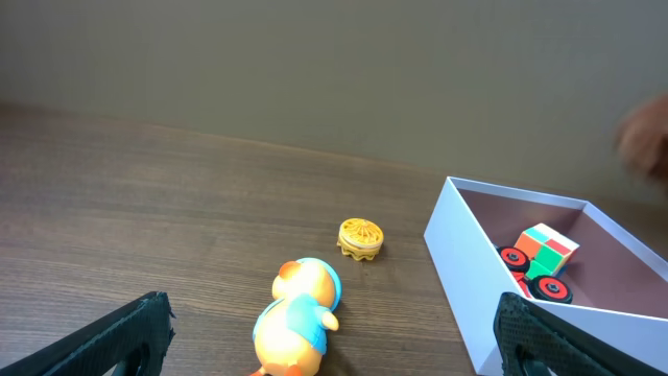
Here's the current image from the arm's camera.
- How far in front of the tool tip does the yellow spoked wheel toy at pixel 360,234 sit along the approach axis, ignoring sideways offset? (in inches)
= 9.9
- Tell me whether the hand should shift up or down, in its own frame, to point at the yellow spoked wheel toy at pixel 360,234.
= down
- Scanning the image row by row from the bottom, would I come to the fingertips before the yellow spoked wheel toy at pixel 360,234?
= yes
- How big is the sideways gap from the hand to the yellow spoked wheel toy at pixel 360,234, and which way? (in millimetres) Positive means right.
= 30
